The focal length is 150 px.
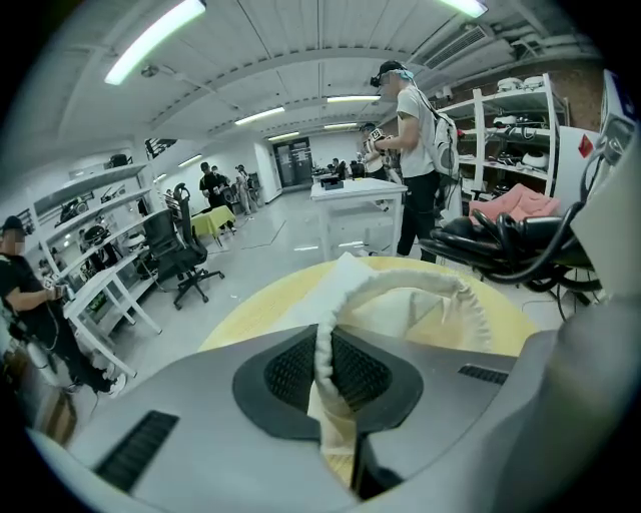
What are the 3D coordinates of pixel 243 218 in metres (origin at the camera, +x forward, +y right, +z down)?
(4.214, -2.345, -1.026)

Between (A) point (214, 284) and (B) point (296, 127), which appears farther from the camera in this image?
(B) point (296, 127)

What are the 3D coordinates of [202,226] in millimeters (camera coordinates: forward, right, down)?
(2335, -2174, -476)

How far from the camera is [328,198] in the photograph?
90.5 cm

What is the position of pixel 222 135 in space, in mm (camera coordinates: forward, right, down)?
(3741, -3285, -3900)

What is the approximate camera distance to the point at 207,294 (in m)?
1.480

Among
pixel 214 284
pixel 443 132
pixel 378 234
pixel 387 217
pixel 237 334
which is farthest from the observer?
pixel 378 234

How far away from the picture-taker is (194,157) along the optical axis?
411.9 cm

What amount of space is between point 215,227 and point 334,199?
2512 millimetres

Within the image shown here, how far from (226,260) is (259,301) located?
7.456 ft

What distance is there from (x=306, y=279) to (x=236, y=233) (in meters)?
3.413

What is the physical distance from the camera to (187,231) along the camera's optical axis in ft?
4.232

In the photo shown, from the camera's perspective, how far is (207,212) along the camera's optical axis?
2368 mm

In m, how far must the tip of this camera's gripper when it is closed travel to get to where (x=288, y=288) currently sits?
0.234

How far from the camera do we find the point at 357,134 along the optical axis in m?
4.922

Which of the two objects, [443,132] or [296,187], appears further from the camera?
[296,187]

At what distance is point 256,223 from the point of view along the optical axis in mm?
3506

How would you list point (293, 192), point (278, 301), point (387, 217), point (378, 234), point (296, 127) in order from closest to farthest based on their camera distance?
point (278, 301)
point (387, 217)
point (378, 234)
point (296, 127)
point (293, 192)

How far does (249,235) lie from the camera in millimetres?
2895

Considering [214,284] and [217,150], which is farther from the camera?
[217,150]

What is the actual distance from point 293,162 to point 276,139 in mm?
1162

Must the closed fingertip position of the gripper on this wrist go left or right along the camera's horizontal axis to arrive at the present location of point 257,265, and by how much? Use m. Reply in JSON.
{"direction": "left", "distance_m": 0.849}

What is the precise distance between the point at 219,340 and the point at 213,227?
286.3 cm

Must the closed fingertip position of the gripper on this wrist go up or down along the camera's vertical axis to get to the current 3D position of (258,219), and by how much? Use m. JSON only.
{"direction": "up", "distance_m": 0.933}

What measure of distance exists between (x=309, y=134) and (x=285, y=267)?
5.593 metres

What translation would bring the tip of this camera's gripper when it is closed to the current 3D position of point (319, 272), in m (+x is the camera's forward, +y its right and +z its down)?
(0.255, -0.012, -0.007)

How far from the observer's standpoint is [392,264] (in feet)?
1.195
